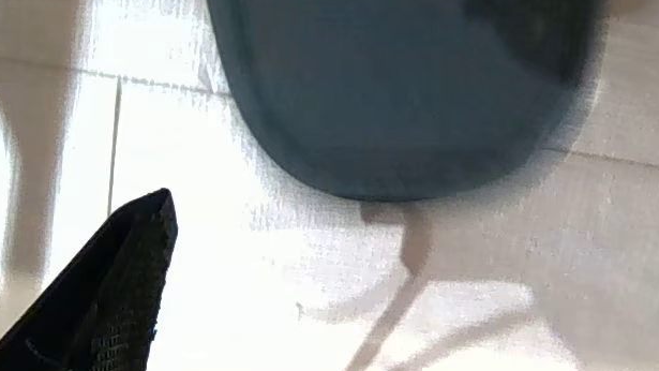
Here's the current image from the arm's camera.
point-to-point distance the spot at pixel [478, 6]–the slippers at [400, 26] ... 1.4 cm
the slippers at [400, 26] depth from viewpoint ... 12.5 cm
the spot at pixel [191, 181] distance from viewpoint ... 22.6 cm
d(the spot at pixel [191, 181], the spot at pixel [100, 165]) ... 2.9 cm
